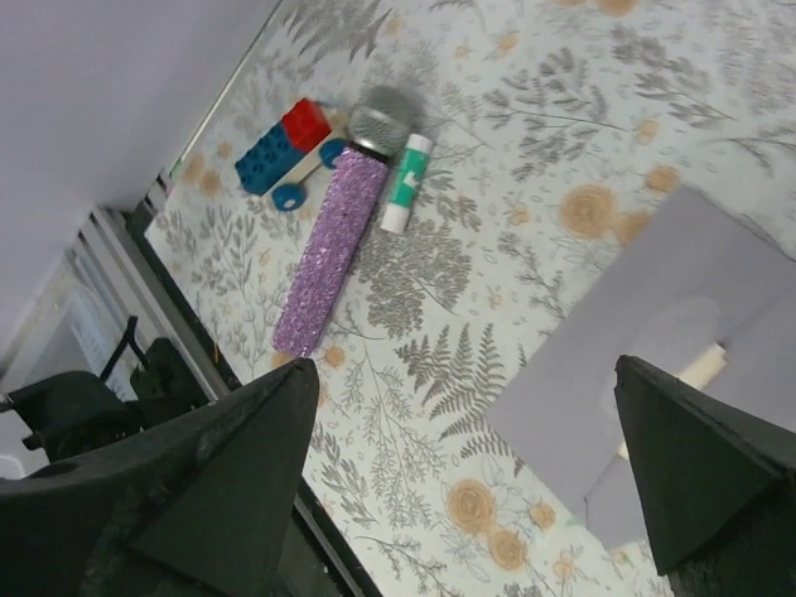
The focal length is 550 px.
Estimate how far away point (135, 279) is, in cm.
61.3
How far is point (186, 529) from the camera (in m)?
0.080
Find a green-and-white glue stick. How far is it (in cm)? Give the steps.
Pixel: (420, 145)
Edge pixels: (391, 231), (422, 137)
Size in pixels = sqrt((422 - 391)^2 + (231 - 137)^2) = 99 px
True size: about 8.1 cm
Depth = focal length * true size / size in pixels = 550 * 8.1 / 99 = 45.0 cm
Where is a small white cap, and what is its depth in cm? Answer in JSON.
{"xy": [394, 221], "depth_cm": 44.8}
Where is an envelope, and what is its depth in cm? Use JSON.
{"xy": [702, 287], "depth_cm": 35.9}
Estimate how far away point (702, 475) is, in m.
0.094
